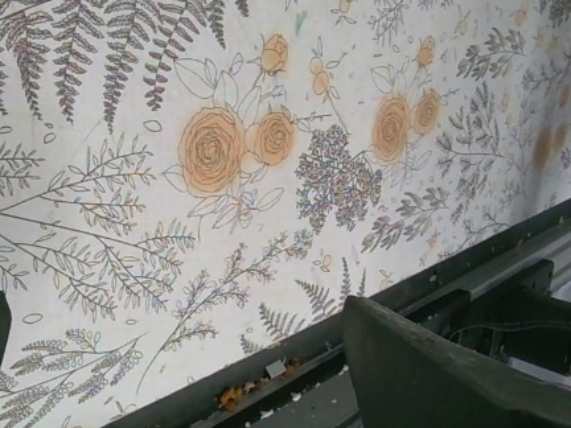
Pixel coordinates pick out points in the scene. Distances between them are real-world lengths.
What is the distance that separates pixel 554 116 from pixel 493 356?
22.4 centimetres

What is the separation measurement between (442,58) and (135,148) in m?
0.24

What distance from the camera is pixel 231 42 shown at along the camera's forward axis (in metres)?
0.25

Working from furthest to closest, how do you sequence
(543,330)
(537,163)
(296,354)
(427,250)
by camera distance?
(537,163)
(543,330)
(427,250)
(296,354)

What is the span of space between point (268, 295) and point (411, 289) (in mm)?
177

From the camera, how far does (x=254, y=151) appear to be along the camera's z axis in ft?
0.91

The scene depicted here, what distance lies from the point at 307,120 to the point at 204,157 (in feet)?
0.24

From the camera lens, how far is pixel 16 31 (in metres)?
0.18

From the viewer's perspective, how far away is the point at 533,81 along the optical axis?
1.696 ft

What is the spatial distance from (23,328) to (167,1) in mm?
138

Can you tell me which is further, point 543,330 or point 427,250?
point 543,330

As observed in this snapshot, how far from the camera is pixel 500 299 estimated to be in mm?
545

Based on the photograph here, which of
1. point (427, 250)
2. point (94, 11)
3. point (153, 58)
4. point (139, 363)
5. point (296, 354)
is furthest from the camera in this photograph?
point (427, 250)

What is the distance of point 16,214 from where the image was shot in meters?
0.19

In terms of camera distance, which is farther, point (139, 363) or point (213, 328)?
point (213, 328)

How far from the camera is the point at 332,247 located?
1.126 feet

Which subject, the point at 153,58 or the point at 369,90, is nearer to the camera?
the point at 153,58

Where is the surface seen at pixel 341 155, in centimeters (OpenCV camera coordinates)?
(3.0, -3.3, 33.2)

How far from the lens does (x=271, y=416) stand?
1.087 ft

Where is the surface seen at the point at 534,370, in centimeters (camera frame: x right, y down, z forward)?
(22.5, 14.5, 56.4)

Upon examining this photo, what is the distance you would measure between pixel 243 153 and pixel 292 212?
51 mm

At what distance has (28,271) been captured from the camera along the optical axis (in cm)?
19.6

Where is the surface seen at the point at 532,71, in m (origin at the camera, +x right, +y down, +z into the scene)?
(0.197, -0.115, 0.509)
